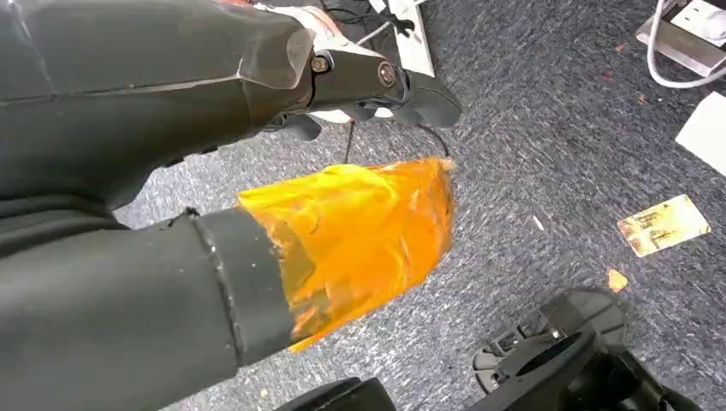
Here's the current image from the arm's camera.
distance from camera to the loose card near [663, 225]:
0.457 meters
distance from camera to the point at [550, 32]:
0.554 meters
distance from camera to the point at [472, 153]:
0.607 meters
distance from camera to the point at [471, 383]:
0.576 meters
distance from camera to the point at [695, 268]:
0.438 meters
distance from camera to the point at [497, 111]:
0.589 meters
